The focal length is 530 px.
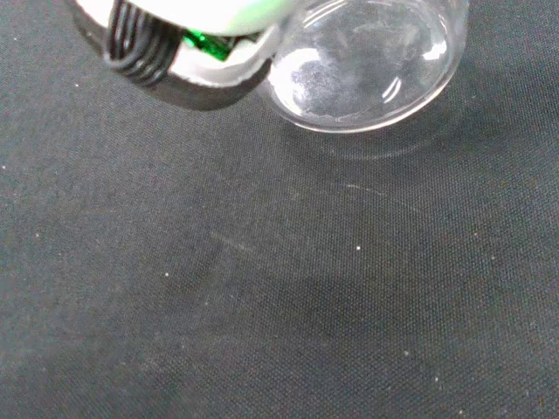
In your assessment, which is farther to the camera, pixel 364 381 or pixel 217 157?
pixel 217 157

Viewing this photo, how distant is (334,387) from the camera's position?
0.18 meters

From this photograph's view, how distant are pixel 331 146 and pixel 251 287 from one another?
0.253 feet

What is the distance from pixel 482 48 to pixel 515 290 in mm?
127

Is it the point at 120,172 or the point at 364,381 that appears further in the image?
the point at 120,172

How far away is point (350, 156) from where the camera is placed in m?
0.24

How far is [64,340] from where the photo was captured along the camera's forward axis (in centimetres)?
21.8

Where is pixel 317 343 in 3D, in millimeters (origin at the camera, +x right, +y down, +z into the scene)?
(13, 48, 193)

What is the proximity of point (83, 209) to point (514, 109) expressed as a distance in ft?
0.66

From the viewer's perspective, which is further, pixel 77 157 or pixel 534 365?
pixel 77 157

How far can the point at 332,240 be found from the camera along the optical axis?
0.22 metres

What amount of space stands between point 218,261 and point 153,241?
3.4cm

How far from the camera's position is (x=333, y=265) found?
209 millimetres

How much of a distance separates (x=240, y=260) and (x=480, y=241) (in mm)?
94

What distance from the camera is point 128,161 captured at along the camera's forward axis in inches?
10.55

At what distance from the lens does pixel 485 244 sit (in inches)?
7.91

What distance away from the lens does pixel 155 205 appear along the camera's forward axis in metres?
0.25

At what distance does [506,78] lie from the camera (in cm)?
24.4

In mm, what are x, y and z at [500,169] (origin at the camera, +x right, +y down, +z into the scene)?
(88, -16, 218)

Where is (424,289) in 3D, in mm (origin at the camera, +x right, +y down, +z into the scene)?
(52, 29, 196)

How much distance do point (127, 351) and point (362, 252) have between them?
10.0 centimetres
